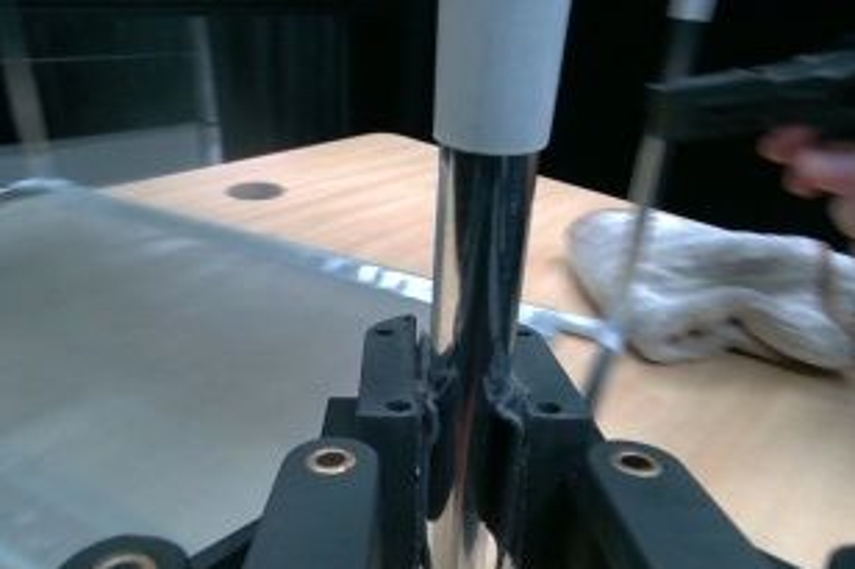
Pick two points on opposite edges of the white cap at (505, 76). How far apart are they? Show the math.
True span ≈ 1.4 cm
Edge pixels: (437, 74), (559, 78)
Span in pixels = √((559 − 437)² + (78 − 74)²) = 122 px
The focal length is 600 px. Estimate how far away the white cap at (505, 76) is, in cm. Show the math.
Depth = focal length × true span / span in pixels = 600 × 1.4 / 122 = 6.9 cm
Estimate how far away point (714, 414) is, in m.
0.296
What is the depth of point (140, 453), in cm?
25.3
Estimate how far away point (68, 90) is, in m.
1.632
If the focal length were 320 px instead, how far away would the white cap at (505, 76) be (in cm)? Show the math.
Depth = focal length × true span / span in pixels = 320 × 1.4 / 122 = 3.7 cm
